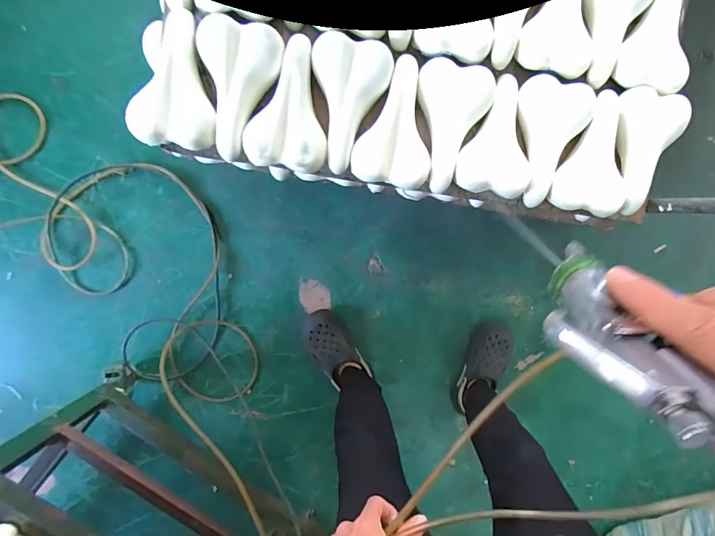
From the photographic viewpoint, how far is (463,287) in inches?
46.55

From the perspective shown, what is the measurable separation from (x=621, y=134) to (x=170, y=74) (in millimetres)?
960

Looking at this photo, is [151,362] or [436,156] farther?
[151,362]

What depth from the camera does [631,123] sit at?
2.698 feet

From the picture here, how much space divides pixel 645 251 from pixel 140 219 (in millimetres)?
1481

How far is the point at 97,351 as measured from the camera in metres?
1.255

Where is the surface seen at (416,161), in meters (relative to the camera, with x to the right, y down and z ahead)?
(0.126, -0.223, 0.831)

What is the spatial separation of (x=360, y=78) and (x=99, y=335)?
104.2cm

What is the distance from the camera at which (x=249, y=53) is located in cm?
80.7

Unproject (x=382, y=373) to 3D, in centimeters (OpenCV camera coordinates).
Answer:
(7.9, 31.1, 117.1)

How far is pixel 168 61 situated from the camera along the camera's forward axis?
0.856 metres

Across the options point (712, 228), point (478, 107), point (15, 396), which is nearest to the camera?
point (478, 107)

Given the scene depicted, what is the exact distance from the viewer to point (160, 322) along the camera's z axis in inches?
47.46

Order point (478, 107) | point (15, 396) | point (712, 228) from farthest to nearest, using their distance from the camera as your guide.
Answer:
1. point (15, 396)
2. point (712, 228)
3. point (478, 107)

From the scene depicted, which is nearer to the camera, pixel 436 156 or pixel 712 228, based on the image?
pixel 436 156

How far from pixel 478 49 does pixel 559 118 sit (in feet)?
0.747

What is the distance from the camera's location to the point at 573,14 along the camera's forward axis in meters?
0.829

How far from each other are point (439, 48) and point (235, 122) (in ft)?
1.461

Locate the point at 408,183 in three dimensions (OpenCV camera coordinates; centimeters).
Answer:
(11.0, -17.7, 83.8)

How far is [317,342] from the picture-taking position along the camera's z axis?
3.644 ft

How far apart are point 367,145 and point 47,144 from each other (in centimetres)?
91.7

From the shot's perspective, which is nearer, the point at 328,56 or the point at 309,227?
the point at 328,56

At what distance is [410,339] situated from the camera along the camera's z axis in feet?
3.927
